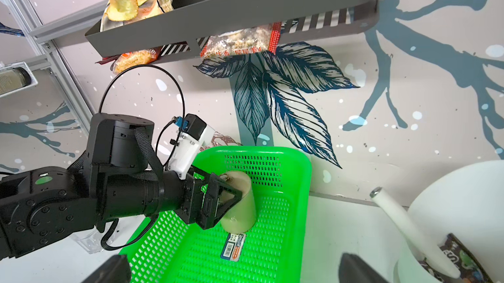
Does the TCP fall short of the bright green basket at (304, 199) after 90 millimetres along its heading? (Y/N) Y
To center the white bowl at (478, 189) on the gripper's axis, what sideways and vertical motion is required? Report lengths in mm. 279 right, then 73 down
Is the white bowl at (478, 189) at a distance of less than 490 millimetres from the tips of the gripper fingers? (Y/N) Y
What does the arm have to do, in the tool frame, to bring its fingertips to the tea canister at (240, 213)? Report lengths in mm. 13 right, then 209 down, then 245 forward
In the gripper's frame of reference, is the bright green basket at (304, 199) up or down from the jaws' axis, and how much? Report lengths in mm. 144 down
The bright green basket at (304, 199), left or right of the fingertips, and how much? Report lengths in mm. 110 right
